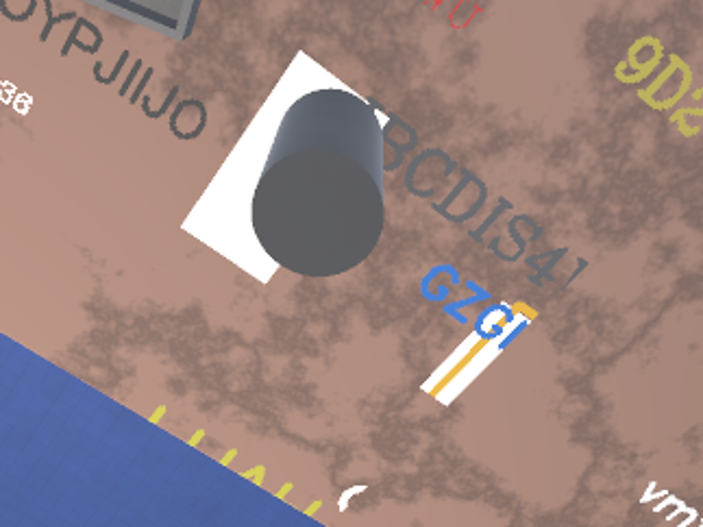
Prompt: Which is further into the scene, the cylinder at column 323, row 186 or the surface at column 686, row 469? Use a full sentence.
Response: Measured from the camera, the farther of the cylinder at column 323, row 186 and the surface at column 686, row 469 is the surface at column 686, row 469.

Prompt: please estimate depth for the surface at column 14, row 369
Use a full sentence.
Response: The estimated depth of the surface at column 14, row 369 from the camera is 1.243 m.

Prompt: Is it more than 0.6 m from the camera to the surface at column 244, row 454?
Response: no

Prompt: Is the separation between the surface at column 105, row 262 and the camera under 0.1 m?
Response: no

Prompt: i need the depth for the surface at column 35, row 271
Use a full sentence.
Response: The surface at column 35, row 271 has a depth from the camera of 0.249 m.

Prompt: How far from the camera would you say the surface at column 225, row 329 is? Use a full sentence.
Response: Along the camera's viewing axis, the surface at column 225, row 329 is 0.255 m out.

